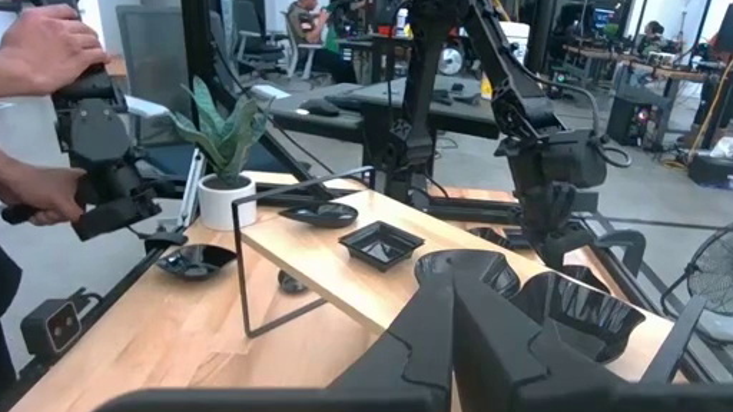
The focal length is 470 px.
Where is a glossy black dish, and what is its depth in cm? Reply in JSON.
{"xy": [331, 215], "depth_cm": 51.4}
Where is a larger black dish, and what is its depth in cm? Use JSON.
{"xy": [594, 318], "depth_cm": 36.3}
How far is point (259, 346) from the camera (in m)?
0.542
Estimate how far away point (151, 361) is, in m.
0.506
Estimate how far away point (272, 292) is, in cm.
64.0
